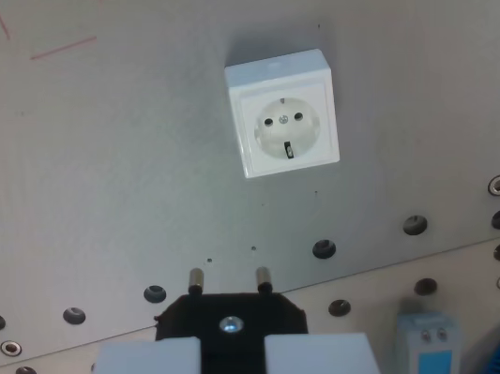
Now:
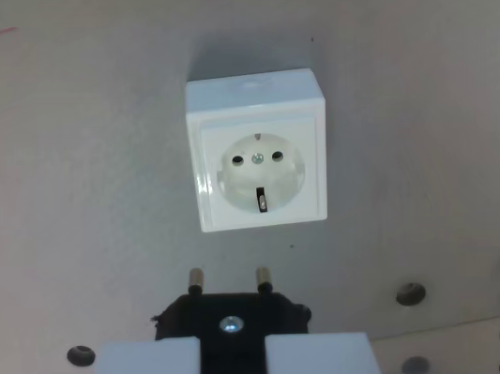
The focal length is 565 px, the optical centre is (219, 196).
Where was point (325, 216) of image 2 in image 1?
[338, 159]
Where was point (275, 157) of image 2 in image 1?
[296, 117]
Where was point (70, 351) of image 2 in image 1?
[145, 290]
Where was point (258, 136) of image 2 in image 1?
[282, 100]
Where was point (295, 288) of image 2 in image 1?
[320, 226]
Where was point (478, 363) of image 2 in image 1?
[478, 281]
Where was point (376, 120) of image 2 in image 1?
[374, 84]
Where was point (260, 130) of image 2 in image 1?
[284, 96]
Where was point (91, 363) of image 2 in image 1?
[162, 300]
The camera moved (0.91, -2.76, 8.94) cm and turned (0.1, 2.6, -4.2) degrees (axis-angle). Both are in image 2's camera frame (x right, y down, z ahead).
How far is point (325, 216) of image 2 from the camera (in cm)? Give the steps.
Match in image 1: (338, 159)
Lens distortion: small
Without the rotation = (338, 159) rotated by (-0.1, -2.6, 4.2) degrees = (314, 168)
Parallax in y = 168 - 216 = -48 px
Pixels from centre = 168 - 196 = -28 px
Depth = (focal length · move down - pixels from centre · move ahead) / parallax = (565 · (-2.76) - (-28) · 8.94) / (-48) = (-1559.4 - (-250.32)) / (-48) = -1309.08 / (-48) = 27.3 cm
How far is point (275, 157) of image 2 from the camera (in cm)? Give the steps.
Match in image 1: (296, 117)
Lens distortion: small
Without the rotation = (296, 117) rotated by (-0.1, -2.6, 4.2) degrees = (276, 123)
Parallax in y = 123 - 157 = -34 px
Pixels from centre = 123 - 196 = -73 px
Depth = (focal length · move down - pixels from centre · move ahead) / parallax = (565 · (-2.76) - (-73) · 8.94) / (-34) = (-1559.4 - (-652.62)) / (-34) = -906.78 / (-34) = 26.7 cm
